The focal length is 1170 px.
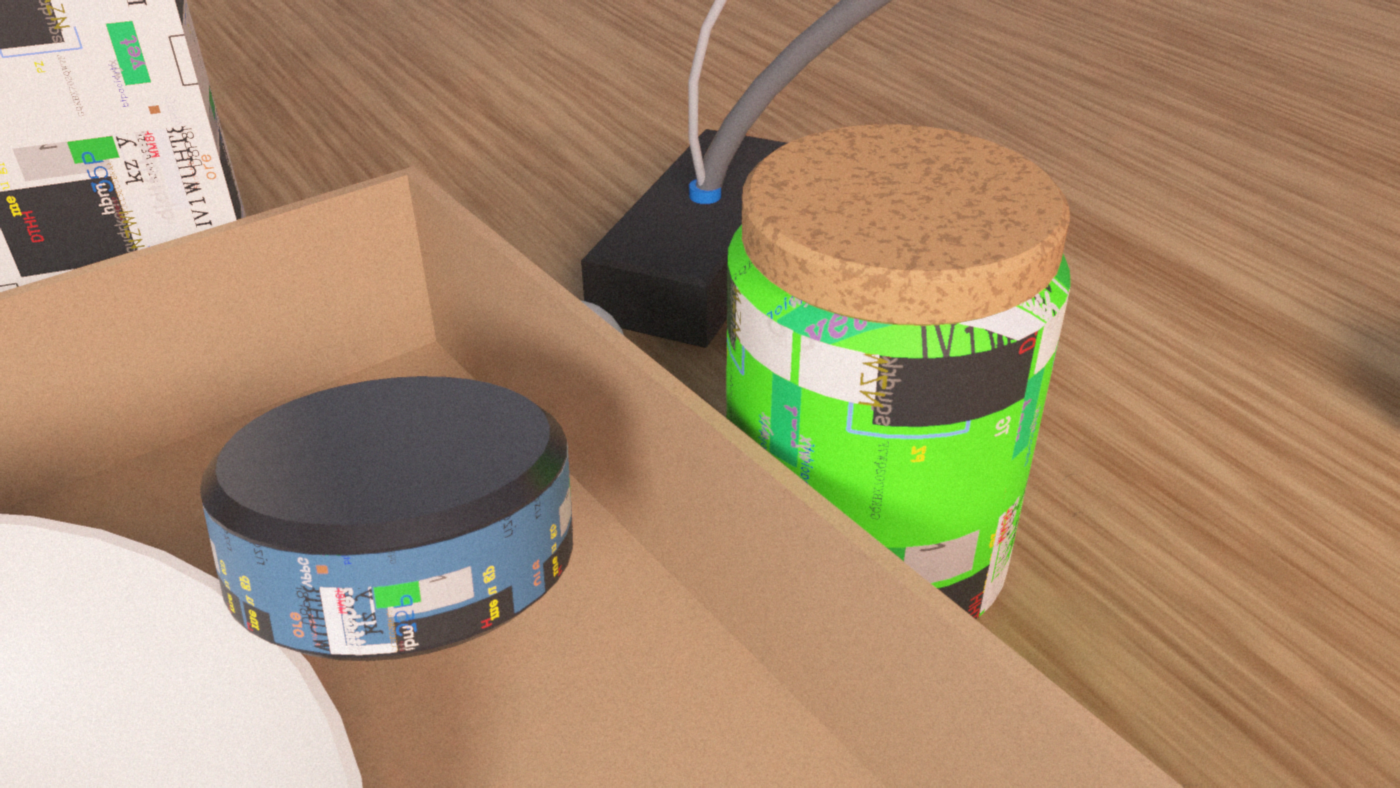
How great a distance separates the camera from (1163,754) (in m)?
0.31

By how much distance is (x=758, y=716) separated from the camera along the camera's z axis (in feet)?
1.04

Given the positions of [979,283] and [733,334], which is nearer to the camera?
[979,283]

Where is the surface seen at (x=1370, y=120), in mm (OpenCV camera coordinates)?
(357, -146, 621)

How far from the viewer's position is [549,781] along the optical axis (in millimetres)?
301

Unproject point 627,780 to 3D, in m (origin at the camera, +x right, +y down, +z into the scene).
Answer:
(-0.019, 0.100, 0.301)

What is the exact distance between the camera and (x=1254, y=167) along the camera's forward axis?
57.9 centimetres

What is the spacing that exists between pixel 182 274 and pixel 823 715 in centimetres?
24.8

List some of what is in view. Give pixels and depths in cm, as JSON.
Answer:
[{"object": "jar", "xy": [901, 335], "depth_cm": 27.0}]

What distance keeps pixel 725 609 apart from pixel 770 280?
4.14 inches

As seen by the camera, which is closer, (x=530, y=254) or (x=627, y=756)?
(x=627, y=756)

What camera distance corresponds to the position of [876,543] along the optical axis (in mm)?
267

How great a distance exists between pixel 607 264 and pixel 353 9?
1.378 ft

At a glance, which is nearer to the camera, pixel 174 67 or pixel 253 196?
pixel 174 67

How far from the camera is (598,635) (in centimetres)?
33.9

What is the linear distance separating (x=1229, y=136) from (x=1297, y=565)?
12.58 inches

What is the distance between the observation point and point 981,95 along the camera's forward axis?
65.0 centimetres

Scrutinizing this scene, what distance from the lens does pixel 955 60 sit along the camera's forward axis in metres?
0.69
